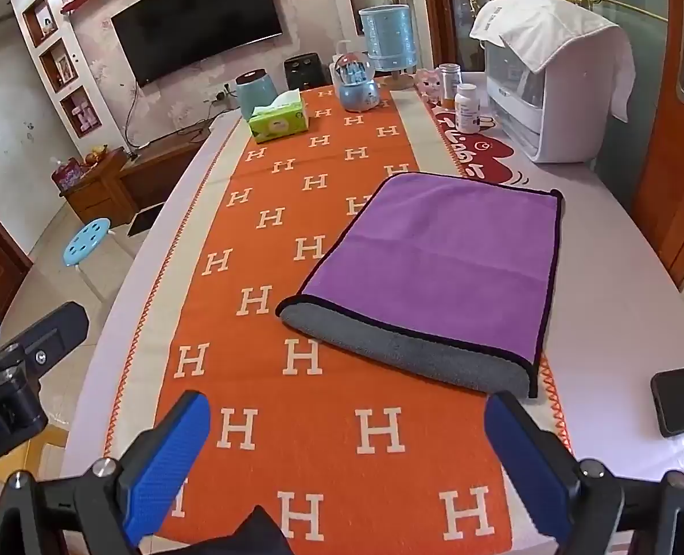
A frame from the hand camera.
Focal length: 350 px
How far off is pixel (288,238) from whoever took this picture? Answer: 52.5 cm
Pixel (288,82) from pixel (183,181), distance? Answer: 152.4 cm
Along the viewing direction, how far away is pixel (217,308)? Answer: 45.8 cm
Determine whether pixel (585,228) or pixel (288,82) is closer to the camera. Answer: pixel (585,228)
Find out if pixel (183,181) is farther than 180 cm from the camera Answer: nope
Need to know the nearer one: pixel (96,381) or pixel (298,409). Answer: pixel (298,409)
